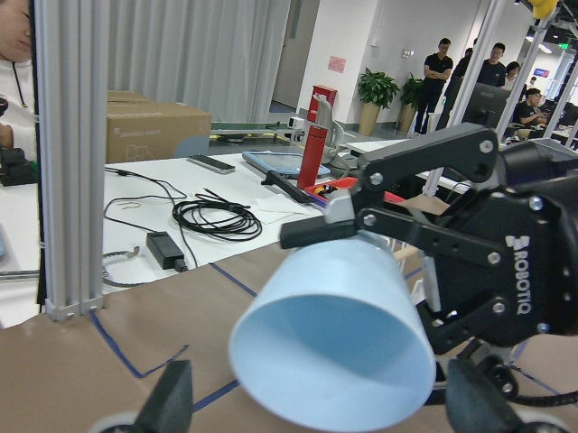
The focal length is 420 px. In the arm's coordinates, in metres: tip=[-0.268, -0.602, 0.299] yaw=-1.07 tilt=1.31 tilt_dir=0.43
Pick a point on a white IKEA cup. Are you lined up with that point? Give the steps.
White IKEA cup: at (330, 349)
Where the gripper would land if lowered vertically: (323, 368)
Gap right in the image ~ 0.010 m
Gap up in the image ~ 0.035 m
Image right, in the arm's axes = (cos(yaw), sin(yaw)) = (cos(-1.07), sin(-1.07)) = (0.480, -0.877)
Image up, in the arm's axes = (-sin(yaw), cos(yaw)) = (0.877, 0.480)
Move = gap right * image right + gap up * image up = 0.010 * (0.480, -0.877) + 0.035 * (0.877, 0.480) = (0.035, 0.008) m
New position = tip + move = (-0.268, -0.602) + (0.035, 0.008) = (-0.233, -0.594) m
Distance to move = sqrt(0.035**2 + 0.008**2) = 0.036 m
Lined up (within 0.02 m)? 0.036 >= 0.02, so no
